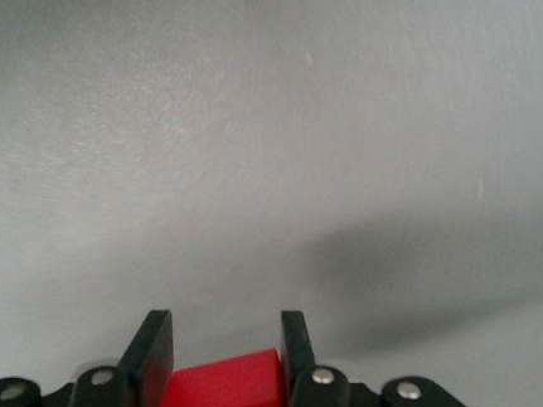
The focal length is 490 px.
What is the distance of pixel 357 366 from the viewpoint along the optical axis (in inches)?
9.00

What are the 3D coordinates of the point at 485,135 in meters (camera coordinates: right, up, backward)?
(0.087, 0.028, -0.202)

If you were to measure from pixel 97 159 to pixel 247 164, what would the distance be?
0.233ft

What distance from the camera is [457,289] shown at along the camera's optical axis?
0.216 m

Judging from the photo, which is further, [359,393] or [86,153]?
[86,153]

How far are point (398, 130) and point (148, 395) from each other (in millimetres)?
140

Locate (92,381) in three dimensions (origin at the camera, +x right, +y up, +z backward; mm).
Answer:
(-43, -42, -116)

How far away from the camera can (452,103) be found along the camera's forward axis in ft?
0.659

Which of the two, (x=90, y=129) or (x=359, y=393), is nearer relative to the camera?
(x=359, y=393)

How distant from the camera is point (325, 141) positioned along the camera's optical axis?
210 millimetres

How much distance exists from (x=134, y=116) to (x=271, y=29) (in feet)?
0.238

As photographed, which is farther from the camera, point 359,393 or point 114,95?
point 114,95

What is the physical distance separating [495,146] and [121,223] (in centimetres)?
16.8

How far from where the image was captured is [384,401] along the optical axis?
111mm

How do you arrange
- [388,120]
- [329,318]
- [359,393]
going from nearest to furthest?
1. [359,393]
2. [388,120]
3. [329,318]

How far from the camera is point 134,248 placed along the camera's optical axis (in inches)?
9.05

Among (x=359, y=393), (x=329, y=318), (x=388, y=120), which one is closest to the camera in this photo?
(x=359, y=393)

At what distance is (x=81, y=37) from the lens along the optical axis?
212 mm

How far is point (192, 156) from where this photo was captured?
218mm

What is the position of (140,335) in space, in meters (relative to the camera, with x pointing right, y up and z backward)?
(-0.038, -0.038, -0.142)

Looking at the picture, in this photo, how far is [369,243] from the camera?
21.6cm

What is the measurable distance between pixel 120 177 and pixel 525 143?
175 mm

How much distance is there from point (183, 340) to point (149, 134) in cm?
10.0
